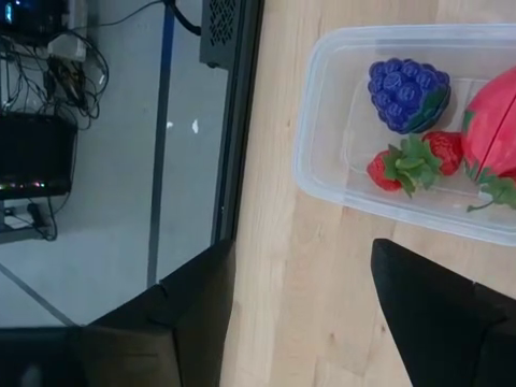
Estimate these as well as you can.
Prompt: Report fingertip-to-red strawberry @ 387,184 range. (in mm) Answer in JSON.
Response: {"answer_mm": 166}

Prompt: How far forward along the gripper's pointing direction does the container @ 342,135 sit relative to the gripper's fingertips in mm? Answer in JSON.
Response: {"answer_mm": 203}

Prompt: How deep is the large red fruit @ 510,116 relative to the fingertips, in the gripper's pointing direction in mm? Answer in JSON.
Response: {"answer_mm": 104}

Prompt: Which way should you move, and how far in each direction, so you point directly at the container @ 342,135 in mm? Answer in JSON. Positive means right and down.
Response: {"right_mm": 47, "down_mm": -3}

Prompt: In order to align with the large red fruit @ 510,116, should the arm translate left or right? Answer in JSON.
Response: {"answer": "right"}

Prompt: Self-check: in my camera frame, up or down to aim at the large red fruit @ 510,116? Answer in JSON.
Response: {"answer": "up"}

